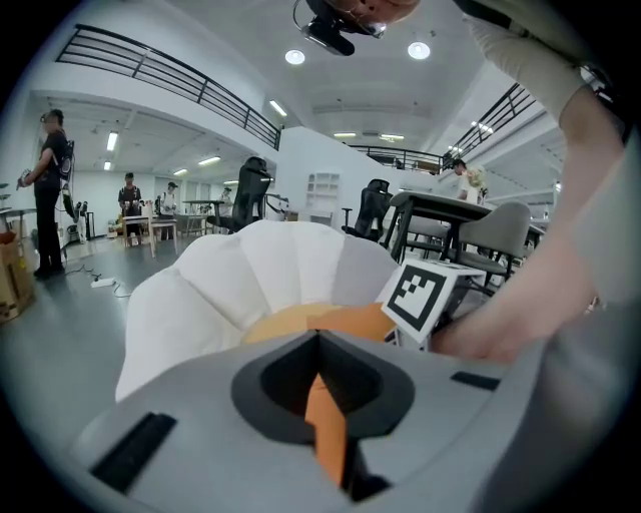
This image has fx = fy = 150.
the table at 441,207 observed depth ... 0.717 meters
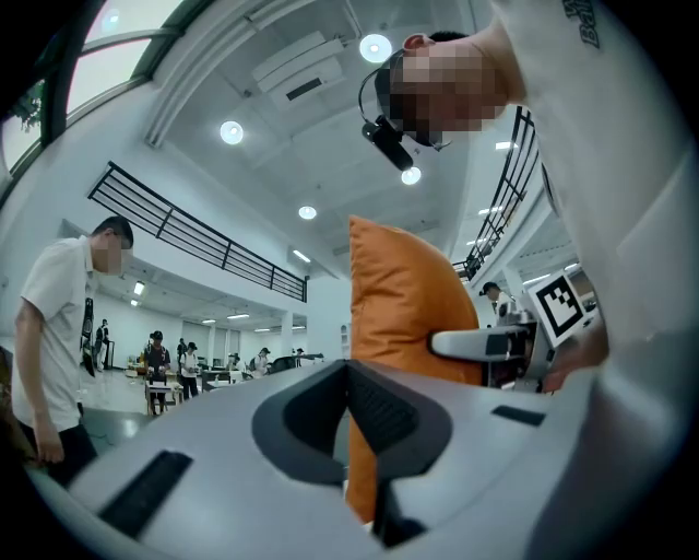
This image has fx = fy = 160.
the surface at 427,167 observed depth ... 4.374 meters
